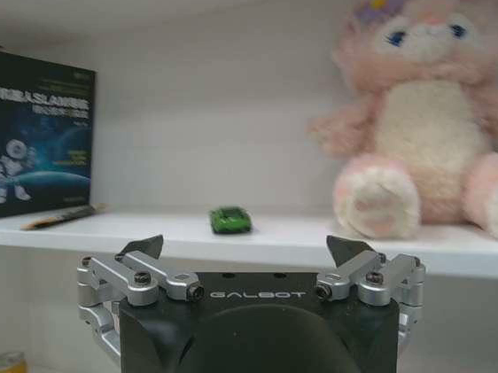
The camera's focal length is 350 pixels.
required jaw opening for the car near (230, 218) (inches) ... 1.7
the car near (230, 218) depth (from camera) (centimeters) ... 34.0
